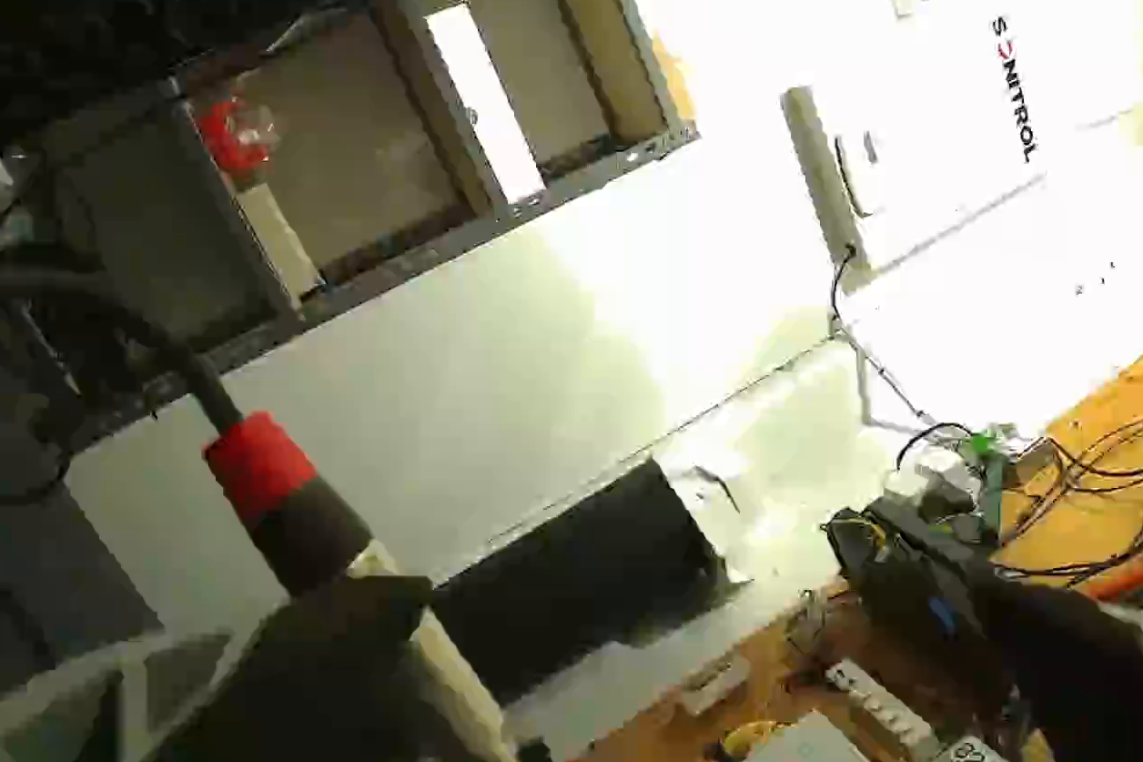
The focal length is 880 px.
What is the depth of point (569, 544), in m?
1.730
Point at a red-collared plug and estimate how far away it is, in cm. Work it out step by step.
Pixel: (302, 523)
Endpoints: (245, 529), (320, 476)
Span in the image = sqrt((320 - 245)**2 + (529 - 476)**2) = 92 px
Physical span ~ 1.4 cm
Depth = focal length * physical span / span in the image = 880 * 1.4 / 92 = 13.4 cm
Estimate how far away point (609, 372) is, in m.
1.939
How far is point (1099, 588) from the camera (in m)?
1.367
